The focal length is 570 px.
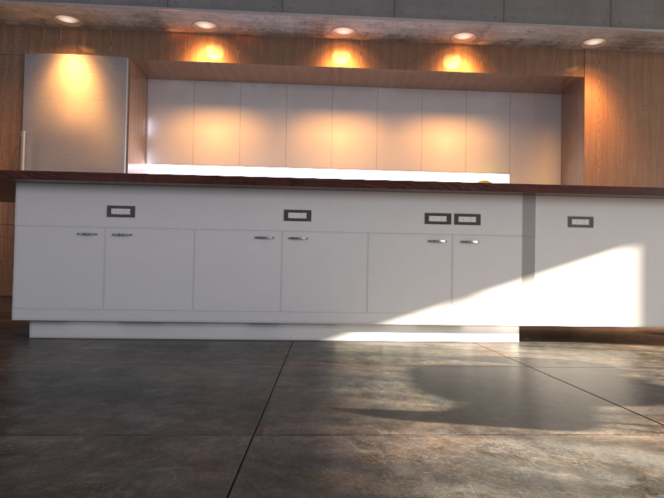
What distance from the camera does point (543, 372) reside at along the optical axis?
2.43 meters

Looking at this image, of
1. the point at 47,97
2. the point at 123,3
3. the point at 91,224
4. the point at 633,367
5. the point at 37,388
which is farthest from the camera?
the point at 47,97

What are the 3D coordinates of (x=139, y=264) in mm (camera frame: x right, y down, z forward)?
(-1281, 16, 3385)

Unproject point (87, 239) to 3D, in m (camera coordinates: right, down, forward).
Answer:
(-1.58, -0.13, 3.37)

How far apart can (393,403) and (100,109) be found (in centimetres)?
480

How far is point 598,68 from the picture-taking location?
577cm

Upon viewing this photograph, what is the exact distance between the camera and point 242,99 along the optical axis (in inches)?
240

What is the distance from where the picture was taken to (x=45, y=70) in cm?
539

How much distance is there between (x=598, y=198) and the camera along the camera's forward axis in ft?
11.7

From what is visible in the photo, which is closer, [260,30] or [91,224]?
[91,224]

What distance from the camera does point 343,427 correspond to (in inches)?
58.8

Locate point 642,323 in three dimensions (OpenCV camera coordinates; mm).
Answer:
(1776, 387, 3568)

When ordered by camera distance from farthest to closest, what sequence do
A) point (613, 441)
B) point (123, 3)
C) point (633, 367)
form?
point (123, 3)
point (633, 367)
point (613, 441)

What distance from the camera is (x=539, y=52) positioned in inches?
226

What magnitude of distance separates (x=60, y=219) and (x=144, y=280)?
0.60 m

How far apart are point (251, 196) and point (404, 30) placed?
2.86m

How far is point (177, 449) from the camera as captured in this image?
4.22 ft

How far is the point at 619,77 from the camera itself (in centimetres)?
578

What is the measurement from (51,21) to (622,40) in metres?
5.41

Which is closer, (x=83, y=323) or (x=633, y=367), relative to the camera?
(x=633, y=367)

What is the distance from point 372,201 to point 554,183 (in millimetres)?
3526

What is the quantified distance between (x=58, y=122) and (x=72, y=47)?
2.48 feet
